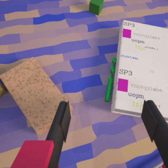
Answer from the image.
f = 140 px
Is the book @ [152, 72] nearer to the camera than the cube @ [95, 6], or the other way round?
[A] the book [B] the cube
Answer: [A] the book
Compare the depth of the box @ [34, 94] and the spot at [55, 27]. Which is farther?
[A] the spot at [55, 27] [B] the box @ [34, 94]
Answer: [A] the spot at [55, 27]
Depth to the spot at [129, 138], please.
[A] 20 cm [B] 35 cm
Answer: [A] 20 cm
What is the distance between the camera and the spot at [50, 27]?
[A] 28 cm [B] 19 cm
Answer: [A] 28 cm
How far back is the spot at [35, 14] relative to the spot at [95, 139], as seen by the camera?
[A] 5 cm [B] 9 cm
Answer: [B] 9 cm
Looking at this photo, what's the depth of the spot at [133, 146]?
[A] 9 cm [B] 13 cm [C] 20 cm
Answer: [C] 20 cm
depth from camera for the spot at [1, 29]
[A] 55 cm [B] 27 cm [C] 111 cm [D] 224 cm
Answer: [B] 27 cm
Distance between the cube @ [95, 6] and the spot at [50, 27] please
[A] 20 cm [B] 6 cm [C] 10 cm [D] 3 cm
Answer: [C] 10 cm
